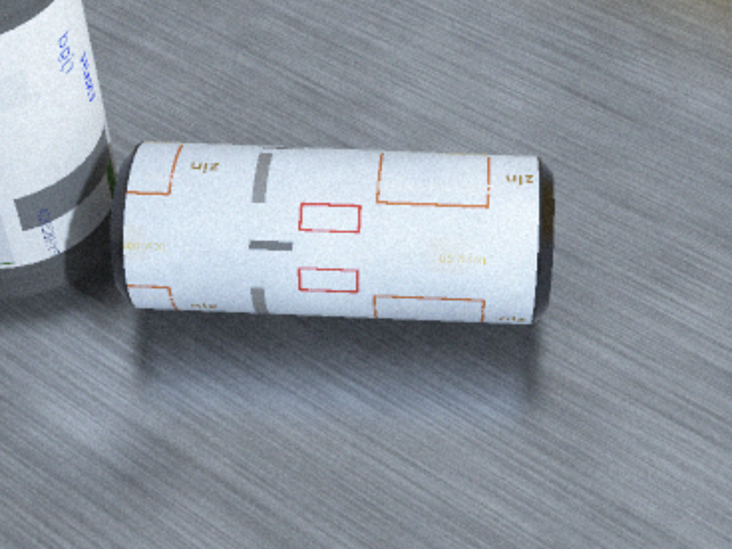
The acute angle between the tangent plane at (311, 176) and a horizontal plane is 2 deg.
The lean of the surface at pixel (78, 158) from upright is 0 deg.
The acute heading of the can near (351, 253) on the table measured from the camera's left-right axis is 4 deg.
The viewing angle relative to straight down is 41 deg.
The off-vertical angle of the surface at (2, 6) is 0 deg.
